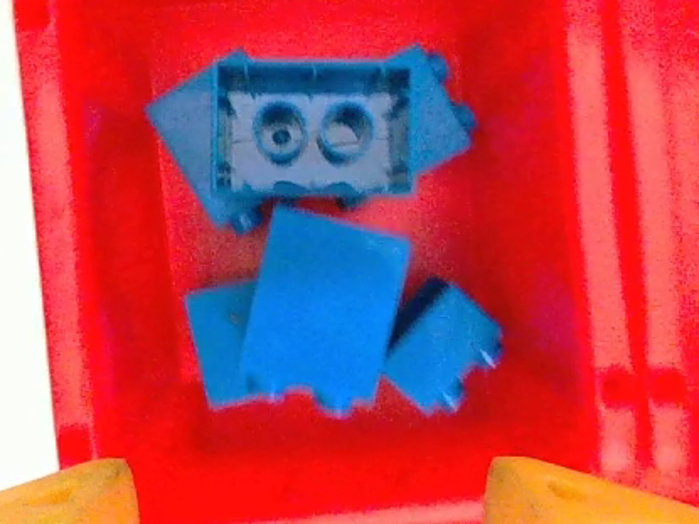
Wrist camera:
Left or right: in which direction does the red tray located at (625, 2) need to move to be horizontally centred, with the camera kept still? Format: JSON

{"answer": "left"}

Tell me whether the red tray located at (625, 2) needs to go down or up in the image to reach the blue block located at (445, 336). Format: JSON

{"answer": "down"}

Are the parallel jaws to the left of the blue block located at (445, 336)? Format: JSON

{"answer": true}

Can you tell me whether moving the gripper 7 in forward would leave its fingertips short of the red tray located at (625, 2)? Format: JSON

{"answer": false}

